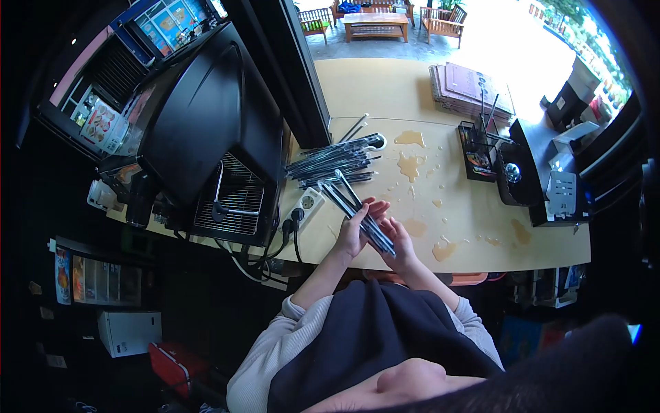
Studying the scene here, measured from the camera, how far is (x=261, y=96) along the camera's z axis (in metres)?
0.398

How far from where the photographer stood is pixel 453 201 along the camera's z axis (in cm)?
54.0

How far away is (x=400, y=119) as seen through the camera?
63.2 centimetres

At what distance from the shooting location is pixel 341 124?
2.184ft

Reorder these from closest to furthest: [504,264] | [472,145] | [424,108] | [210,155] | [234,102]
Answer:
1. [210,155]
2. [234,102]
3. [504,264]
4. [472,145]
5. [424,108]

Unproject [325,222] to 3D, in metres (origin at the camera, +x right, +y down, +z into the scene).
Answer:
(-0.024, 0.025, 0.583)

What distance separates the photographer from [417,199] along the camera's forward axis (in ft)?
1.830

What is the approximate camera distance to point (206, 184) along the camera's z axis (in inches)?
22.42

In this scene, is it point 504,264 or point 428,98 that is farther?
point 428,98

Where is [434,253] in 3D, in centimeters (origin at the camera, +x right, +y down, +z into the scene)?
(26.8, 10.8, 51.0)

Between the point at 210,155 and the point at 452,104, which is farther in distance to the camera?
the point at 452,104

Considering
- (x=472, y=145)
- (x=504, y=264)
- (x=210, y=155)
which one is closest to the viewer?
(x=210, y=155)

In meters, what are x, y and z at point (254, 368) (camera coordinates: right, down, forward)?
(-0.108, 0.209, 0.213)

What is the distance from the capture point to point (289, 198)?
613mm

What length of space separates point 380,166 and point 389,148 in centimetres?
7.3

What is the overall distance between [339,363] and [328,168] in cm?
50.8

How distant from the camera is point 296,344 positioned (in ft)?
0.775

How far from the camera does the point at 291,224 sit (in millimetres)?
540

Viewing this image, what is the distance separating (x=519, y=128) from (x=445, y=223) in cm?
48.2

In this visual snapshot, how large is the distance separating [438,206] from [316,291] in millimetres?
396

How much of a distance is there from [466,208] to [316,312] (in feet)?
1.644

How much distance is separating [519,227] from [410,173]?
41.1 centimetres

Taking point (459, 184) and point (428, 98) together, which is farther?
point (428, 98)
